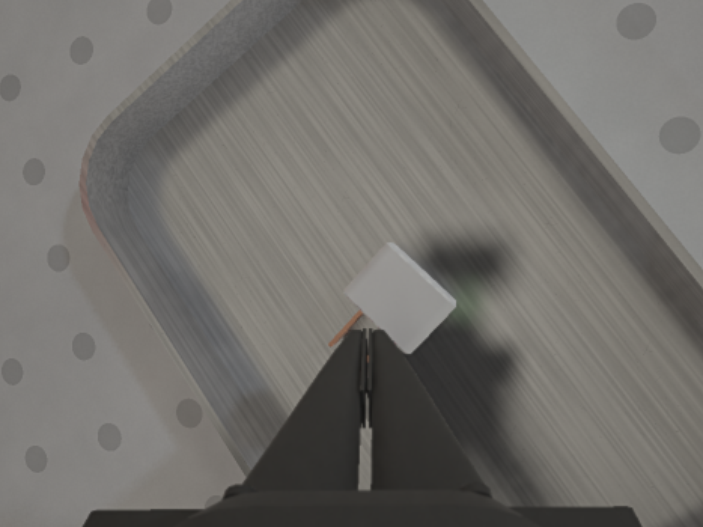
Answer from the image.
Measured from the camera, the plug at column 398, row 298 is 0.133 m away.
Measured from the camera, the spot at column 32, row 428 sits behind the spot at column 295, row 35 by 0.037 m.
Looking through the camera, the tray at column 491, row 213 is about 0.140 m away.
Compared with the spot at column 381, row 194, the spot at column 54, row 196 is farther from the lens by 0.042 m.
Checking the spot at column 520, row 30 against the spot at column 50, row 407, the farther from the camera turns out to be the spot at column 50, row 407.
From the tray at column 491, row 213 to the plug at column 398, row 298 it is 0.045 m.
